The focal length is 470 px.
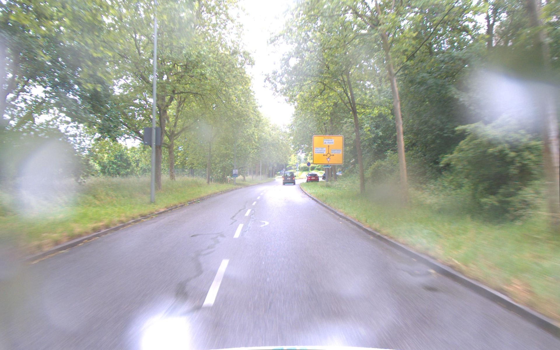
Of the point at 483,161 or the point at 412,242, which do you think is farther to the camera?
the point at 483,161

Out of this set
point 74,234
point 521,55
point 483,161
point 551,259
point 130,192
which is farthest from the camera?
point 130,192

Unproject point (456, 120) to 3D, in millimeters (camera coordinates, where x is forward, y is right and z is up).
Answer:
(19711, 7210, 2086)

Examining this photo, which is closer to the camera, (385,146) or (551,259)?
(551,259)

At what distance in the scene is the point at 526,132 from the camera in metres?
11.9

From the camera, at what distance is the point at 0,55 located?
19.1 m

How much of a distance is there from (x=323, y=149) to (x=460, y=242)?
111 feet

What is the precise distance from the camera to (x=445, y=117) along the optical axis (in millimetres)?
20336

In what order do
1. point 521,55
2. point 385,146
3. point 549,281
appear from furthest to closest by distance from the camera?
point 385,146, point 521,55, point 549,281

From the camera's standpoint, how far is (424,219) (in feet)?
42.3

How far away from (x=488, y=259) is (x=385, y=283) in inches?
78.4

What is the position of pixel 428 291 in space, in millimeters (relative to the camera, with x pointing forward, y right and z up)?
(6533, 1993, -1577)

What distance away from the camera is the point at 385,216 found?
14588 millimetres

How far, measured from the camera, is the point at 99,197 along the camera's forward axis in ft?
70.1

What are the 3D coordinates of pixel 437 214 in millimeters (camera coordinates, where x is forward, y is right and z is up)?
(14141, 4598, -1223)

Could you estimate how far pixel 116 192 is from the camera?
25395 millimetres

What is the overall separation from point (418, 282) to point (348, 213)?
1019 cm

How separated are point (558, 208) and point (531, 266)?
232 cm

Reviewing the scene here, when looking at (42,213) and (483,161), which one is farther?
(42,213)

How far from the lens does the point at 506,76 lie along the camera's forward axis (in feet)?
82.6

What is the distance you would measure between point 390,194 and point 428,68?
6.27 meters

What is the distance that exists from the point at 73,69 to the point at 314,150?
2447cm

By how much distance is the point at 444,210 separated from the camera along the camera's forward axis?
15.5 m
